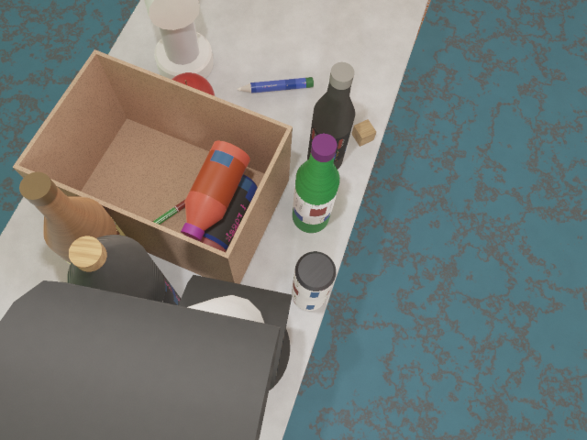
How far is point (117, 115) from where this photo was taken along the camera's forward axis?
0.855 m

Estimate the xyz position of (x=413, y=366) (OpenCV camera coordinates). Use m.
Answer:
(0.340, 0.416, 1.496)

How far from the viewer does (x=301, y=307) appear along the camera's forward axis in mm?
773

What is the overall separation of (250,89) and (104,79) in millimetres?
244

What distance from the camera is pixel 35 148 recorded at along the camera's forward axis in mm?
685

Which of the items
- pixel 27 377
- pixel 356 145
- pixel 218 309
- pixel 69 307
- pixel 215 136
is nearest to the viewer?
pixel 27 377

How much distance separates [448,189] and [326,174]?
3.703 feet

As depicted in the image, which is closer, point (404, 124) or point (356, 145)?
point (356, 145)

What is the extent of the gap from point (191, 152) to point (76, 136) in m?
0.180

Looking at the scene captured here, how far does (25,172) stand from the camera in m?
0.663

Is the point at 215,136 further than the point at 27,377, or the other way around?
the point at 215,136

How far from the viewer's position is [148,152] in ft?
2.840

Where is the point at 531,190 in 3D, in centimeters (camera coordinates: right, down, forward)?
(77.3, -9.7, 171.0)

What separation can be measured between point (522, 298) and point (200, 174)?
47.84 inches

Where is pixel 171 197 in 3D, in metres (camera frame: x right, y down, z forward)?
(-0.195, -0.036, 0.839)

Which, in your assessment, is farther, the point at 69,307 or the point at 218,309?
the point at 218,309

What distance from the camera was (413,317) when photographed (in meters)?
1.545

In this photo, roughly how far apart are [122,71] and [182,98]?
9.5 cm

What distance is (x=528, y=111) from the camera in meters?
1.818

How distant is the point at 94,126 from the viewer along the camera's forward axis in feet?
2.627

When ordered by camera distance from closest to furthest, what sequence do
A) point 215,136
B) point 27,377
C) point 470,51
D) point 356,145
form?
1. point 27,377
2. point 215,136
3. point 356,145
4. point 470,51

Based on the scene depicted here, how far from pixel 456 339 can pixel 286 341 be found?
946mm

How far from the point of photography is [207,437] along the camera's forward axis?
197mm
